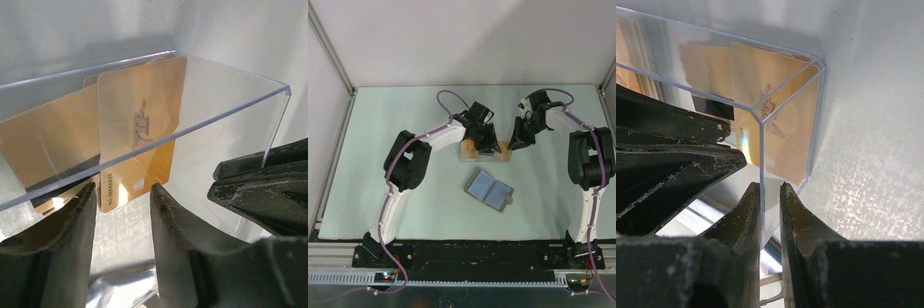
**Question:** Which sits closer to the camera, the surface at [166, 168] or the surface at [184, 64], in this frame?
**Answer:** the surface at [184, 64]

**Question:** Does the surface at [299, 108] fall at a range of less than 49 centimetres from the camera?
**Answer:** yes

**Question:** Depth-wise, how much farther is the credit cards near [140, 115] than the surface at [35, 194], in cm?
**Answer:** 2.1 centimetres

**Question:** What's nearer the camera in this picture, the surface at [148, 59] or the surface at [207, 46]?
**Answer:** the surface at [148, 59]

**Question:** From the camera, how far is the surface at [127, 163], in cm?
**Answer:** 15.4 centimetres

